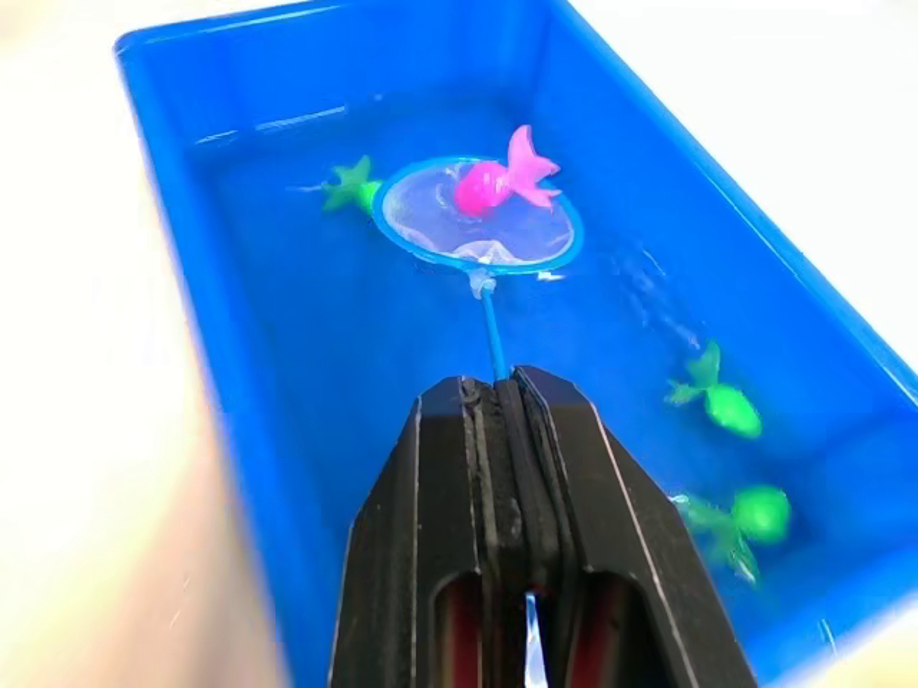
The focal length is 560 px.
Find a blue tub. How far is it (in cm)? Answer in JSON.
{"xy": [453, 78], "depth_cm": 29.2}
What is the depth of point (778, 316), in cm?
19.2
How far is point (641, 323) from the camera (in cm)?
23.4
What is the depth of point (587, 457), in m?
0.065
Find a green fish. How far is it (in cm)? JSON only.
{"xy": [727, 407], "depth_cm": 20.6}
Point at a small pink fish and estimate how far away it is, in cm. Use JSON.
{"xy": [489, 182], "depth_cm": 21.1}
